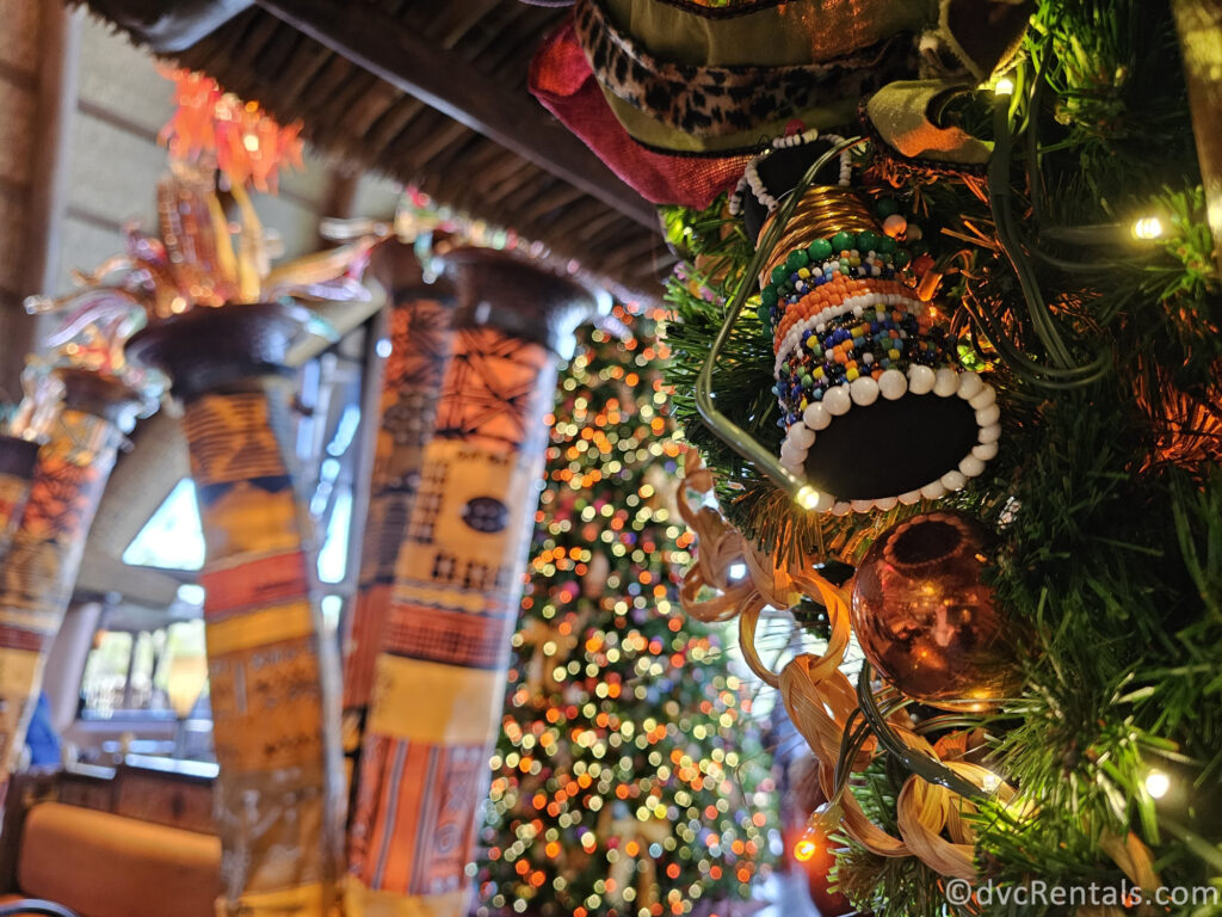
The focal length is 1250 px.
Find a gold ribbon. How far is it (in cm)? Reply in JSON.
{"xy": [837, 702], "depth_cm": 65.2}
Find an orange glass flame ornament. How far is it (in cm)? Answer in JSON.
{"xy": [229, 133], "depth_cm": 226.6}
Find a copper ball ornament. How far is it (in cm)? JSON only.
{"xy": [934, 614], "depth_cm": 54.3}
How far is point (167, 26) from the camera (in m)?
0.975
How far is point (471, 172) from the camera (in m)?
1.198
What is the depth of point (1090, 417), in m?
0.534
